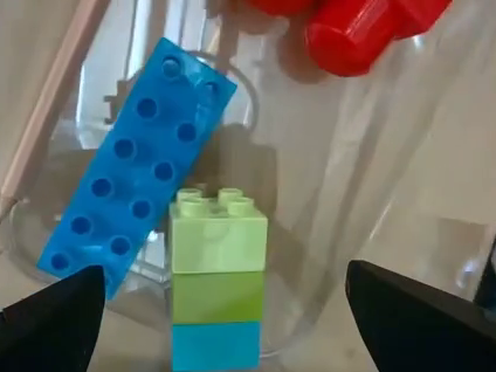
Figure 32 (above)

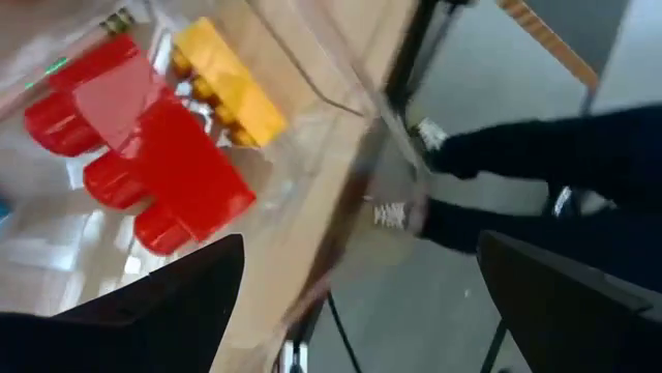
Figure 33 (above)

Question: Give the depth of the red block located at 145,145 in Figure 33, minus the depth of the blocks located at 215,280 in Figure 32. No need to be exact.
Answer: 3 centimetres

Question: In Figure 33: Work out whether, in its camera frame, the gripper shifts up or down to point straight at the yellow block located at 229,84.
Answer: up

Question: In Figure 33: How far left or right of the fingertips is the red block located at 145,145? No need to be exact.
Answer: 10 centimetres to the left

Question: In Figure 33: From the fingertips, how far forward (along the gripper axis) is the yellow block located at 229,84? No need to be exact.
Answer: approx. 8 centimetres

